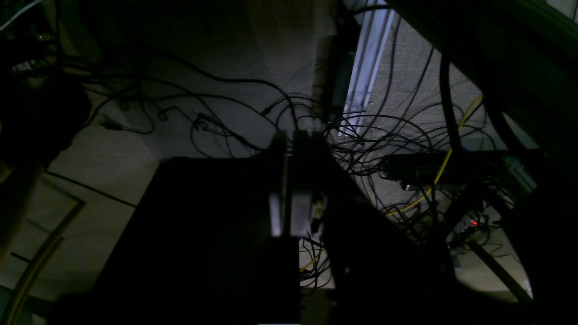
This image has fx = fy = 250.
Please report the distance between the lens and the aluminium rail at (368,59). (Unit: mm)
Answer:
589 mm
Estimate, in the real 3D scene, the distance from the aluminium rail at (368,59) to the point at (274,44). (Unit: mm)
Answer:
232 mm
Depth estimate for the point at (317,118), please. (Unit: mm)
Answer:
745 mm
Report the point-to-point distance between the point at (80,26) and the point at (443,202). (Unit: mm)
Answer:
1331 mm
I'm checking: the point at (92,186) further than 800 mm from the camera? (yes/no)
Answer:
yes
